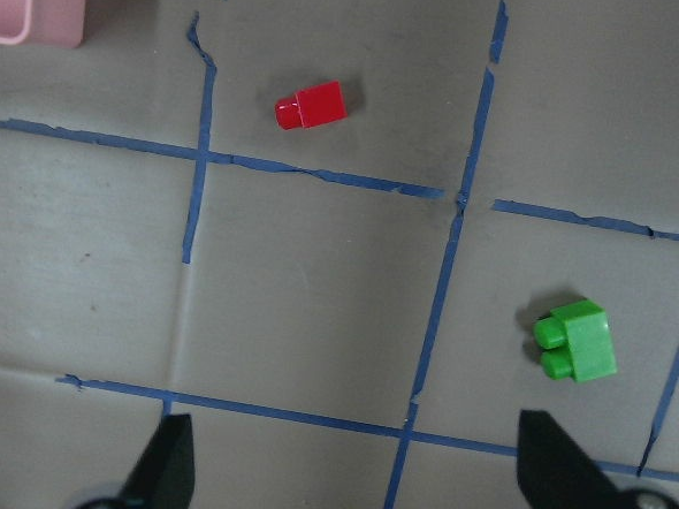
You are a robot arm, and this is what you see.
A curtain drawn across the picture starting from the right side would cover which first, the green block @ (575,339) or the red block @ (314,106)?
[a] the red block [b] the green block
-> b
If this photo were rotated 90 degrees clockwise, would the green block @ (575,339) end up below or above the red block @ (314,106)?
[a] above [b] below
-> b
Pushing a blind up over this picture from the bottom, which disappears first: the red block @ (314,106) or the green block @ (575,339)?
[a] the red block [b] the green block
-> b
